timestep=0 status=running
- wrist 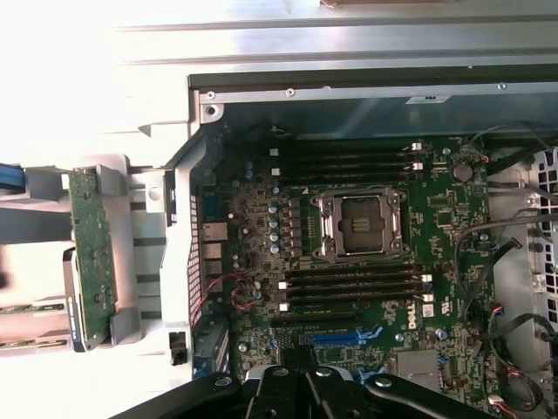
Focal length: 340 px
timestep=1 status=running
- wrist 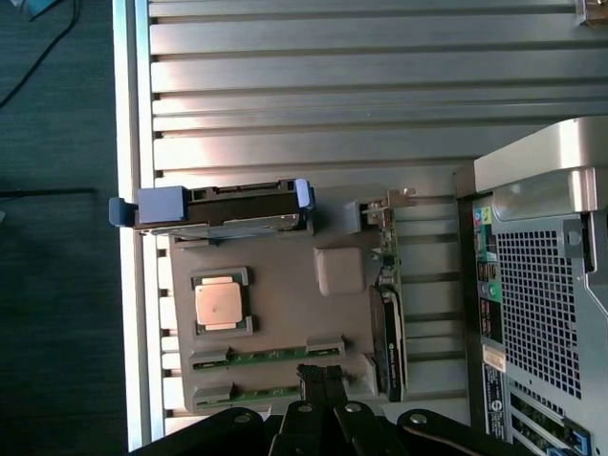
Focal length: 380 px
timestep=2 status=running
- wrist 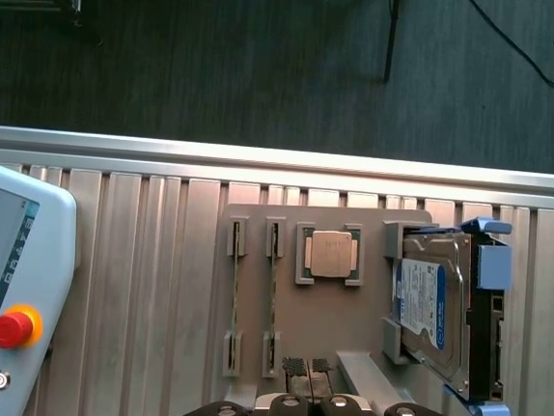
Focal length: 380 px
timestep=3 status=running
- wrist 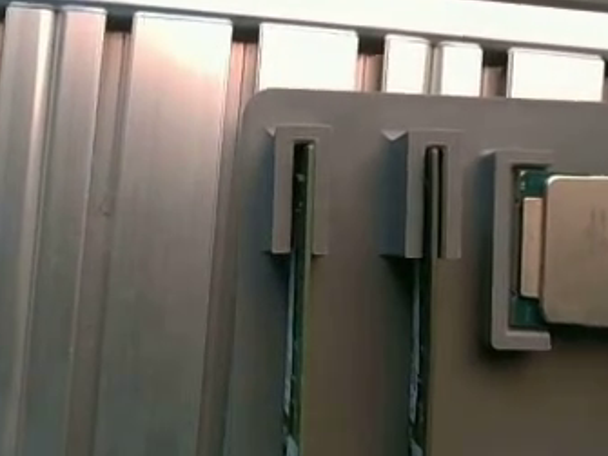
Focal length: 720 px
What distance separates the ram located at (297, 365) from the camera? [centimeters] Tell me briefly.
About 20.3 cm.

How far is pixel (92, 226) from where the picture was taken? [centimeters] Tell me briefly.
Looks like 22.1 cm.

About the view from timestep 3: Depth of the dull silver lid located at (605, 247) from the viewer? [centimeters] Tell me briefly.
About 21.0 cm from the camera.

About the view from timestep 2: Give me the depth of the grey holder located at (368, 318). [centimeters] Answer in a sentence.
It's about 36.6 cm away.

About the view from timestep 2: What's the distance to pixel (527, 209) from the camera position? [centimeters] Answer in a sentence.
It's 38.4 cm away.

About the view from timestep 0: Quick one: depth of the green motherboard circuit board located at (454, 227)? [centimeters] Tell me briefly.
About 36.7 cm.

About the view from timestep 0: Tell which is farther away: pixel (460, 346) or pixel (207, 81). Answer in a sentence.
Pixel (460, 346) sits farther back.

